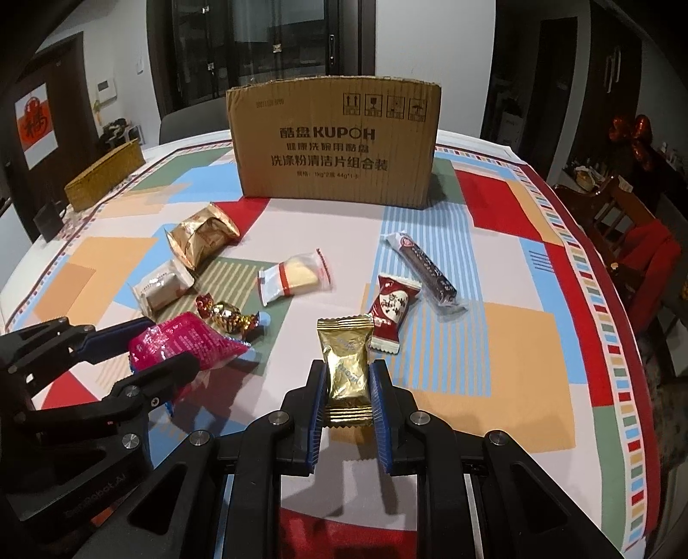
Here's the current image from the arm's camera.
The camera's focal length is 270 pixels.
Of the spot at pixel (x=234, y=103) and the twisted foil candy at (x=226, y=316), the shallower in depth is the twisted foil candy at (x=226, y=316).
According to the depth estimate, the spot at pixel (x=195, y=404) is 151 millimeters from the camera.
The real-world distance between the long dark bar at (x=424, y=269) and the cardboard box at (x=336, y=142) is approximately 161 millimeters.
